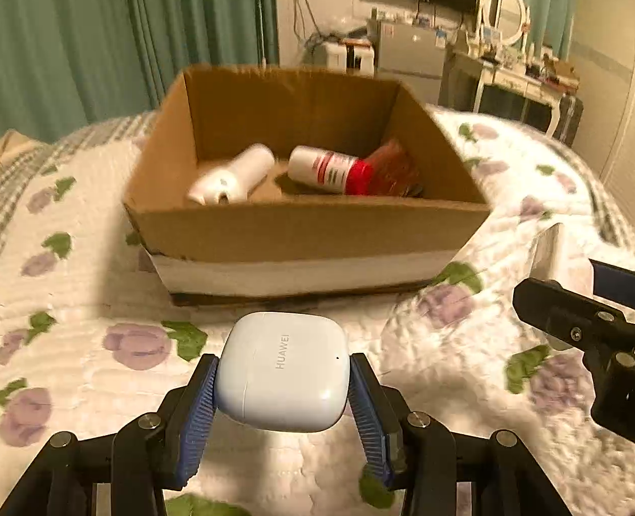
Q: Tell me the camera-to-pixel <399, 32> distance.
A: About 50.4 inches.
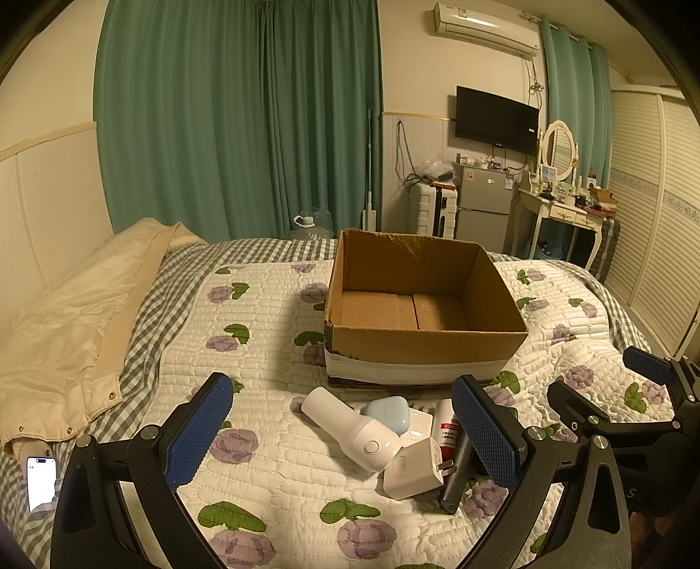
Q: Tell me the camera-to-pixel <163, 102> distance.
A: About 29.4 inches.
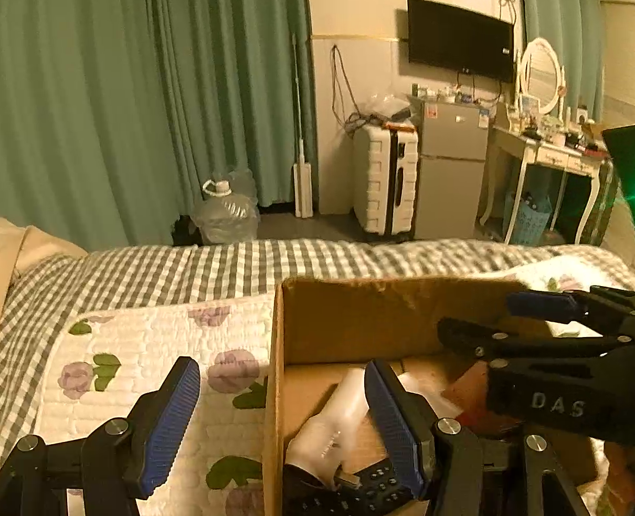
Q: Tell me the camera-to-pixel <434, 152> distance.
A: About 59.8 inches.
